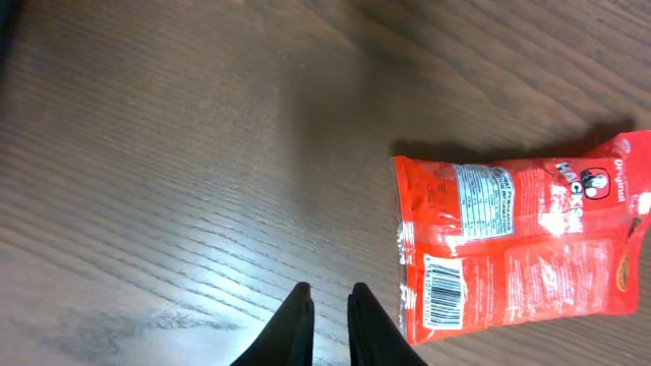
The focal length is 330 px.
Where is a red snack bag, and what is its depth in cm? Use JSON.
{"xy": [523, 230], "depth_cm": 18.2}
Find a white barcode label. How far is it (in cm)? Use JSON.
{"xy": [444, 288], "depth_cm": 18.5}
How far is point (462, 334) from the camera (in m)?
0.212
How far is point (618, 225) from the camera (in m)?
0.185
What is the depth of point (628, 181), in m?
0.187
